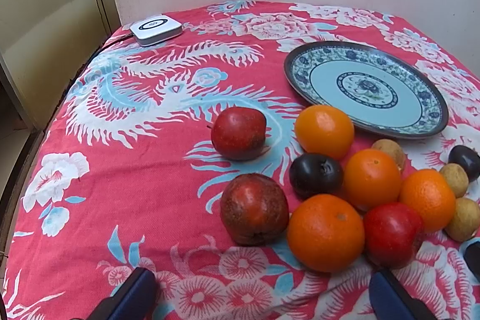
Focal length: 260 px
### How much jaw opening does the orange at (325, 231) require?
~0.032m

### How broad is the dark red fruit at (255, 208)?
~0.029m

### How far from the camera would you say the blue-patterned plate at (388, 99) is?
~0.186m

